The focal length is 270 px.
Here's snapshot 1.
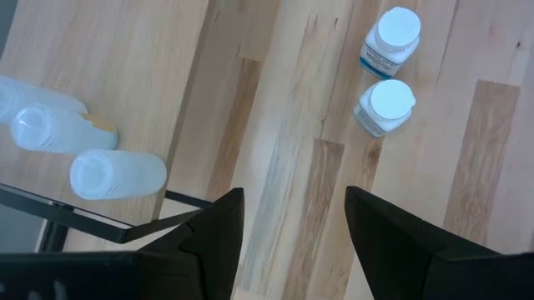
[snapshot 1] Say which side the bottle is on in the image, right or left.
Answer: Right
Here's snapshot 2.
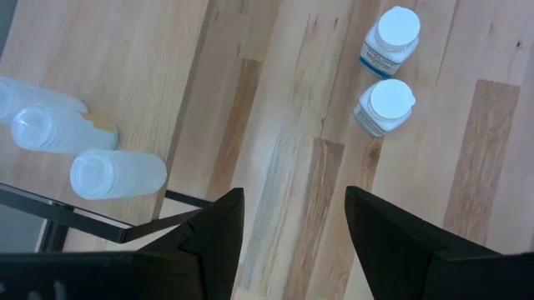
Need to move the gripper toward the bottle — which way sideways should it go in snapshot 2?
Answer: Right
